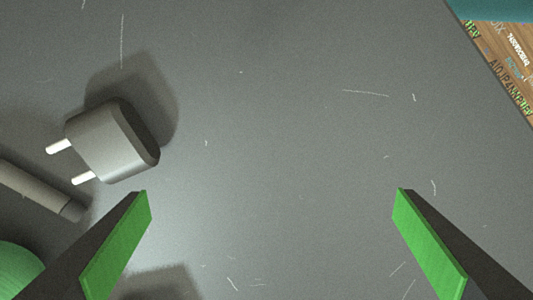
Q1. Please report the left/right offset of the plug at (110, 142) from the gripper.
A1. Left 0.07 m

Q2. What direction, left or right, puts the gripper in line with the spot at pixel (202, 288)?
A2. Left

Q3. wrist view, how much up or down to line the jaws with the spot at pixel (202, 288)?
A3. Down 0.11 m

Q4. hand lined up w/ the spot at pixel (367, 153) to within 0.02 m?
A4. No

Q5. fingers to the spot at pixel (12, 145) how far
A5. Approx. 0.15 m

